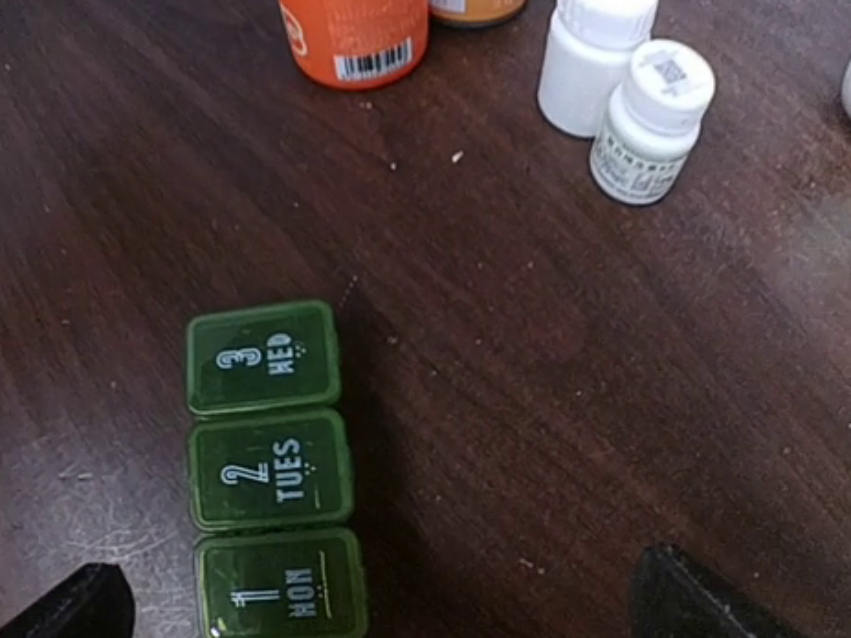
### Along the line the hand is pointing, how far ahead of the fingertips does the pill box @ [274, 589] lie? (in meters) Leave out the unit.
0.026

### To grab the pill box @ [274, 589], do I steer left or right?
left

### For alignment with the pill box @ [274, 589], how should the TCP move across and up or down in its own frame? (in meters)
left 0.024, then down 0.034

